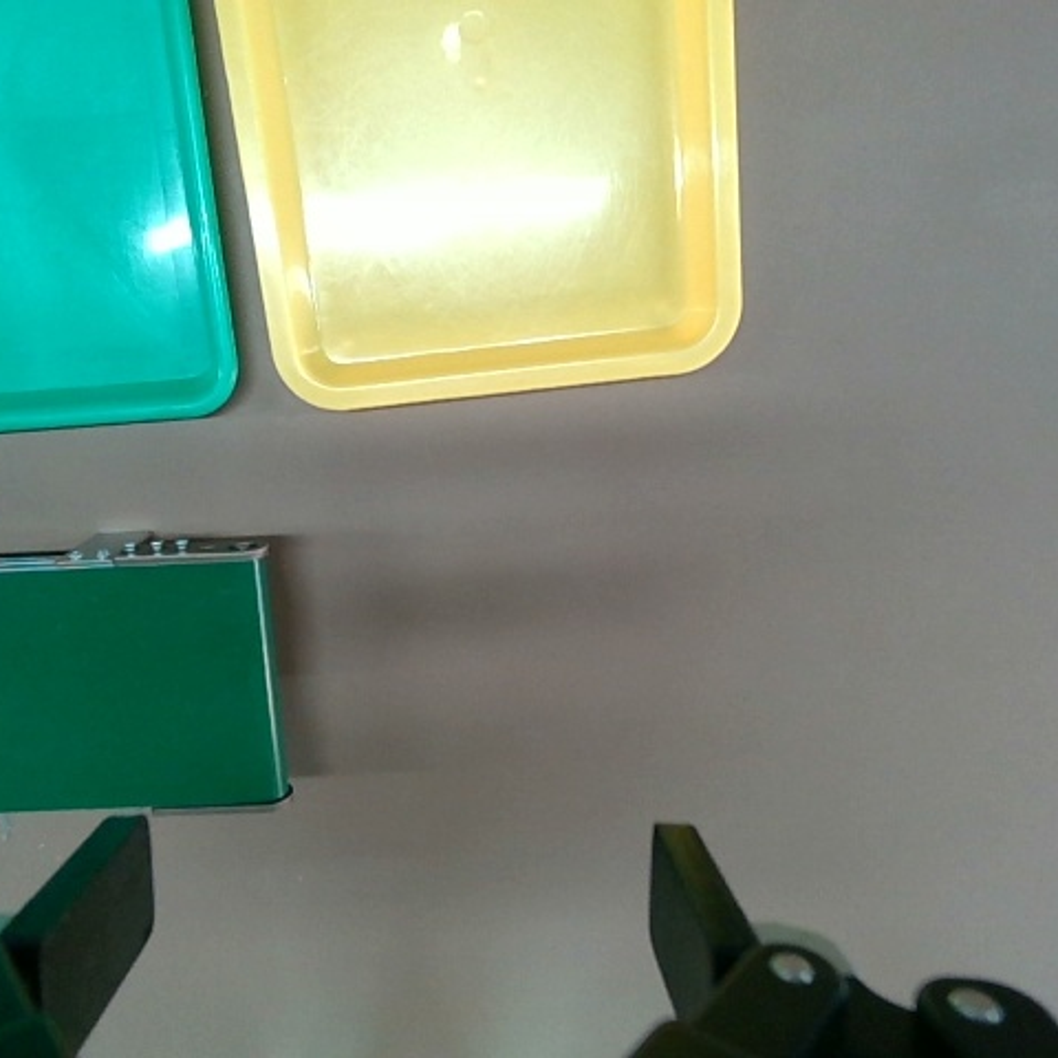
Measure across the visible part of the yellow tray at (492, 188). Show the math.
Physical size ≈ 26.4 cm
Edges: (251, 205), (738, 192)
Size in pixels = √((738 - 251)² + (205 - 192)²) = 487 px
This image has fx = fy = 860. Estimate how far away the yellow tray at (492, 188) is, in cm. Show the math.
Depth = focal length · physical size / size in pixels = 860 · 26.4 / 487 = 46.6 cm
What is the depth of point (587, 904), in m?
0.602
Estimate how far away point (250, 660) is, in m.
0.486
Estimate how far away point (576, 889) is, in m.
0.599
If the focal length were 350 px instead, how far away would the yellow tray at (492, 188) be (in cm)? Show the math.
Depth = focal length · physical size / size in pixels = 350 · 26.4 / 487 = 19.0 cm
